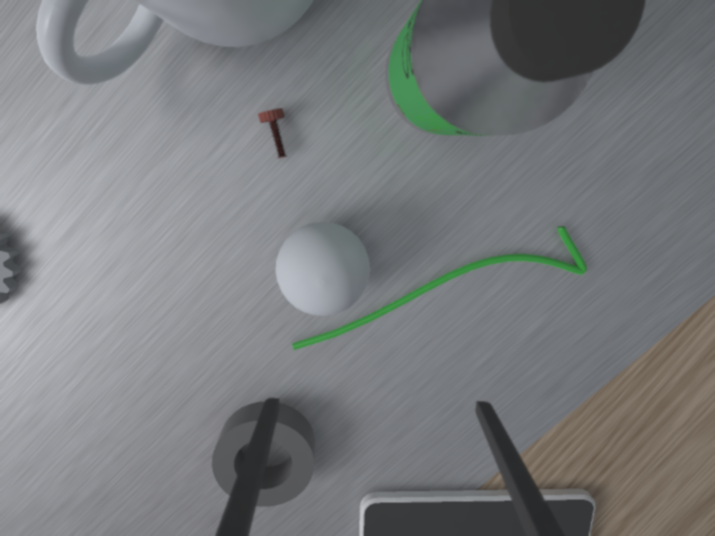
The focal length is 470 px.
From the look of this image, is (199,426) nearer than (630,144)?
No

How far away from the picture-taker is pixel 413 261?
0.253m

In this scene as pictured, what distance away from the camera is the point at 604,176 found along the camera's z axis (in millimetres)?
245

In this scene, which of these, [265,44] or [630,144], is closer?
[265,44]

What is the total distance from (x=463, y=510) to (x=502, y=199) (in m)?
0.188

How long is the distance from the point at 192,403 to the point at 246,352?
0.045 meters

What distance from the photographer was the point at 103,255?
9.60 inches

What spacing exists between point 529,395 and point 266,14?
0.785 feet

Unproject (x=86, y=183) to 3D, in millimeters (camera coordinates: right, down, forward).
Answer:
(-133, -42, 234)

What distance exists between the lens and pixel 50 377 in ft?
0.855

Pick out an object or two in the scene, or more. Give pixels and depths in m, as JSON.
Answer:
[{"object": "bottle", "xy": [501, 61], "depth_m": 0.119}, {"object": "ball", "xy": [323, 268], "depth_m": 0.205}, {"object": "bolt", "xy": [274, 127], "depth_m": 0.223}]

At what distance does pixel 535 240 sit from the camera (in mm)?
253

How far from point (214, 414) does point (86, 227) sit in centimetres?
12.2

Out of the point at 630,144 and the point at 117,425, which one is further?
the point at 117,425

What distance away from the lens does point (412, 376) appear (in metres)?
0.271

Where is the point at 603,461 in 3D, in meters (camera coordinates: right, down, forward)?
(0.152, 0.120, 0.294)

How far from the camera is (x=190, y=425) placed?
27.3 cm

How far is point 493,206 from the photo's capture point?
9.71 inches
